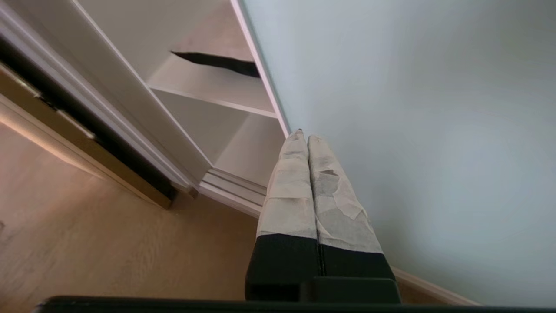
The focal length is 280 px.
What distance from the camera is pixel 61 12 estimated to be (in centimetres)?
60.7

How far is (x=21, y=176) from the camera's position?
165.0 cm

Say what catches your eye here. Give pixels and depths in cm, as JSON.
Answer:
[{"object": "door", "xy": [412, 108], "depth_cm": 34.7}, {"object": "wooden floor", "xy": [87, 243], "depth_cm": 124.0}]

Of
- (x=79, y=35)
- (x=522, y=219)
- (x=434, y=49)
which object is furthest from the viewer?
(x=79, y=35)

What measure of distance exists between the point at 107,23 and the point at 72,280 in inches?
41.64

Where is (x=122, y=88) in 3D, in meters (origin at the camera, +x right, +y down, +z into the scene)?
(-0.429, -0.188, 0.762)

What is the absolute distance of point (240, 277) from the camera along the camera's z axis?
0.962 m

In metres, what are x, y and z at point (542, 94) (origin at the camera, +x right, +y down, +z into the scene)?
(0.243, -0.058, 0.258)

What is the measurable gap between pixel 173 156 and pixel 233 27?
0.558 meters

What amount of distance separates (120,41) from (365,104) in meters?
0.655

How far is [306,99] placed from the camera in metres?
0.430

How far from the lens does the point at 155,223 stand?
1185 millimetres

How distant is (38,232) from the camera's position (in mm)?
1364

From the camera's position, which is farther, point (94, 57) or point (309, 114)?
point (94, 57)

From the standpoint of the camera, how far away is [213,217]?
111.5cm

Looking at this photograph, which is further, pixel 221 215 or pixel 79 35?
pixel 221 215

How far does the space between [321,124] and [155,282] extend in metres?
0.941

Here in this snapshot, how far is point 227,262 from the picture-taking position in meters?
1.004
